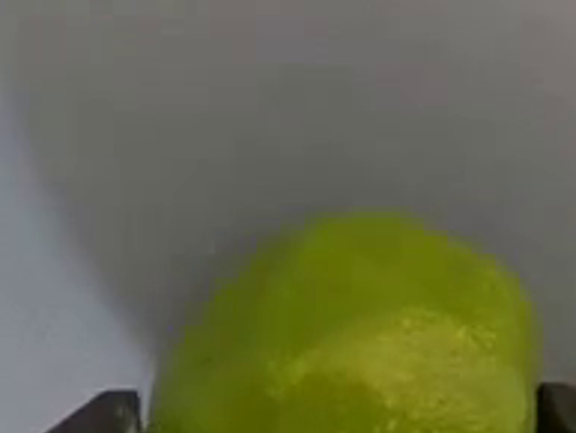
Q1. please estimate depth for the spot at (171,312)
Tell me briefly.
A1. Close to 0.128 m.

Q2. Range to the spot at (392,111)? Tell me briefly.
A2. 0.117 m or so.

Q3. If I'm looking through this camera, how far away is the spot at (299,159)? Tell me briefly.
A3. The depth is 0.119 m.

Q4. How far does the camera sit from the spot at (395,428)? Tell me briefly.
A4. About 0.095 m.

Q5. Judging from the image, how far is the spot at (550,162) from the spot at (243,114)? Tell me briefly.
A5. It's about 0.037 m.

Q6. From the camera, how far is the spot at (159,359)? Tell me briefly.
A6. 0.131 m or so.

